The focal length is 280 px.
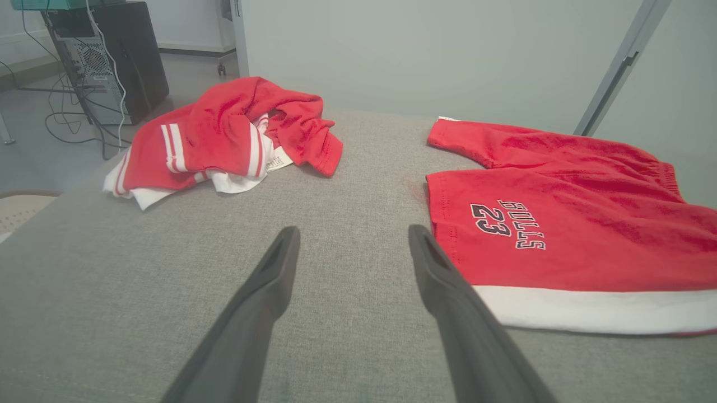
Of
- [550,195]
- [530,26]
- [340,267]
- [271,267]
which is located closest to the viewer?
[271,267]

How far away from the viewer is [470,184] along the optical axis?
0.903ft

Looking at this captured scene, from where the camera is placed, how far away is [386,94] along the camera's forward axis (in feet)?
2.449

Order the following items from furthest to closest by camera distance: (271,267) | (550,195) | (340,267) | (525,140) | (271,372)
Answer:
(525,140), (550,195), (340,267), (271,372), (271,267)

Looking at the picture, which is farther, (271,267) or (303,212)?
(303,212)

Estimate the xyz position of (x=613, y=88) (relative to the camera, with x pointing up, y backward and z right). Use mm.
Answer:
(284, -701, 693)

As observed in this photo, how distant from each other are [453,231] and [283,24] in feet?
2.170

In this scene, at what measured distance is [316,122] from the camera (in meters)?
0.331

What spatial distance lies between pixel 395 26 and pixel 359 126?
15.51 inches

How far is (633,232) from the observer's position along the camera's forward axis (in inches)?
9.60

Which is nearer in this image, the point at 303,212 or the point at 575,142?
the point at 303,212

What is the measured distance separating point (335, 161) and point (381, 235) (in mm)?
106

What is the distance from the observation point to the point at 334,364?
0.163 m

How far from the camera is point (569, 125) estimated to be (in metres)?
0.767

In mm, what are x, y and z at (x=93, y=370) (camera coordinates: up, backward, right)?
(-101, -150, -150)

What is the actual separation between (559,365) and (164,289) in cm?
26.7

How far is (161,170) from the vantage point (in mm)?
249

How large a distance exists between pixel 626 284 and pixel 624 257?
0.031 meters

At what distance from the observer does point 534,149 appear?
35.3 cm

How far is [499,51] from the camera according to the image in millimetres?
666

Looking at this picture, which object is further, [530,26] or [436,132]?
[530,26]

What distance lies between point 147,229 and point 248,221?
0.081 metres

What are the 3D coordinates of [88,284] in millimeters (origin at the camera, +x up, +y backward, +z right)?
(-63, -186, -186)
